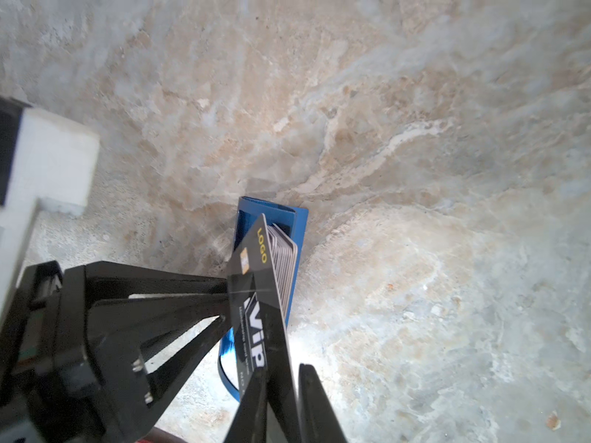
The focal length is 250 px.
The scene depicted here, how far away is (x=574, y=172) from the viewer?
14.4 cm

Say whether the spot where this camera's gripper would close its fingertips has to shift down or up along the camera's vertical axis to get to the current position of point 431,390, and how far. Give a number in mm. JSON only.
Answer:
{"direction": "down", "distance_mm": 49}

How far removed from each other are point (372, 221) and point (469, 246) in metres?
0.058

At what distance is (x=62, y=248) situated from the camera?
197 millimetres

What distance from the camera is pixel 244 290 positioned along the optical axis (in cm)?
12.1

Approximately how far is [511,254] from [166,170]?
0.227 m

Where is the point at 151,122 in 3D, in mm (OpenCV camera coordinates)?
(-103, -65, 176)

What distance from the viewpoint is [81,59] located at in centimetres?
17.9

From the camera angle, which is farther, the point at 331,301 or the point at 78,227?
the point at 78,227

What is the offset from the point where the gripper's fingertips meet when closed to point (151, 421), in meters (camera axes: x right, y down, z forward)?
(-0.065, 0.035, 0.022)

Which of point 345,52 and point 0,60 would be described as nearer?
point 345,52

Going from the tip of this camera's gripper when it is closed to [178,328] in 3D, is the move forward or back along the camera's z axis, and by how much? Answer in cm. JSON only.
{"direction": "forward", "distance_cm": 2.6}

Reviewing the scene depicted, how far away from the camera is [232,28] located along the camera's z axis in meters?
0.163

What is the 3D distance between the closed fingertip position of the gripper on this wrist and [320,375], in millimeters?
98

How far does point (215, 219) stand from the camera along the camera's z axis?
0.574ft

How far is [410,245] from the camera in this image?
0.158m

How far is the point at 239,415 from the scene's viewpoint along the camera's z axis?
6.6 cm

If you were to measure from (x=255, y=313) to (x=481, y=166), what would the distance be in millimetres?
146

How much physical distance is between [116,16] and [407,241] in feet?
0.785

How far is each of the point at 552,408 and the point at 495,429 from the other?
3.5cm

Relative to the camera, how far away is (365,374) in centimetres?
16.9

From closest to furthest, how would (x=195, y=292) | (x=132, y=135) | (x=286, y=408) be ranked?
(x=286, y=408)
(x=195, y=292)
(x=132, y=135)

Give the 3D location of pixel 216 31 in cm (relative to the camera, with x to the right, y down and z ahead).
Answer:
(-5.1, -11.2, 16.4)

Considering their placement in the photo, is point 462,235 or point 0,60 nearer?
point 462,235

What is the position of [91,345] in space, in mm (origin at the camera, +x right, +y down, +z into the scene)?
(-79, 45, 89)

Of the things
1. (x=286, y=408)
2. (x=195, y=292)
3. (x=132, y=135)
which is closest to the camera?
(x=286, y=408)

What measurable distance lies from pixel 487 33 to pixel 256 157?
5.52 inches
